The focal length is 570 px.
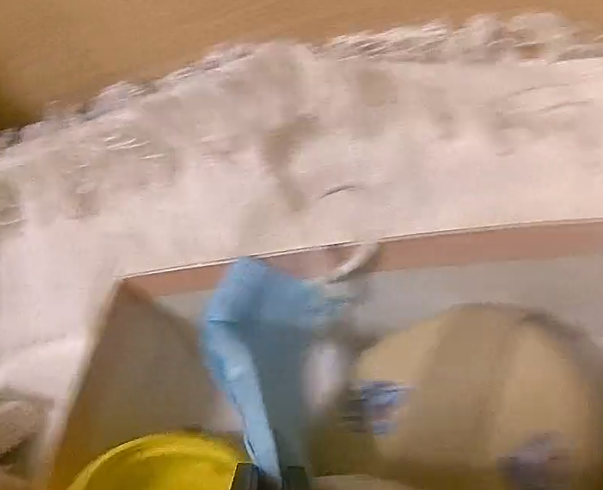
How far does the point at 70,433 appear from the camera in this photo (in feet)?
0.633

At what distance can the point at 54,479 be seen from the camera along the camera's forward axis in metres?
0.179

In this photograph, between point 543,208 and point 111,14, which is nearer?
point 543,208

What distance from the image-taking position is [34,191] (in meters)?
0.291

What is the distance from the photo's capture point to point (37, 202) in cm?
29.6

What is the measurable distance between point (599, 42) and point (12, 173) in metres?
0.301

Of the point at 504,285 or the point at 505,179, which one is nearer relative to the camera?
the point at 504,285

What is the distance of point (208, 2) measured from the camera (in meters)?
0.266

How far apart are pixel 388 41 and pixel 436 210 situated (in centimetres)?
8.1

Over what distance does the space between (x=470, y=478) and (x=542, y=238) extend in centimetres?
7.3

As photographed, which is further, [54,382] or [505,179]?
[54,382]

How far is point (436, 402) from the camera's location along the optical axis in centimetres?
16.3

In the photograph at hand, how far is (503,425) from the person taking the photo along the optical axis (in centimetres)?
15.1

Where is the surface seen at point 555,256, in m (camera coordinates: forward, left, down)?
(0.165, -0.078, 0.001)

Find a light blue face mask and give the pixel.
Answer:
[256, 349]

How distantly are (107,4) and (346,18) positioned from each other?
0.405 ft

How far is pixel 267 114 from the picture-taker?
9.79 inches

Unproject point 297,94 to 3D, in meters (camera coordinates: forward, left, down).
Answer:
(0.243, 0.001, -0.065)

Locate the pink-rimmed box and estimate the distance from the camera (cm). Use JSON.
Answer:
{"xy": [493, 238], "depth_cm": 16.7}
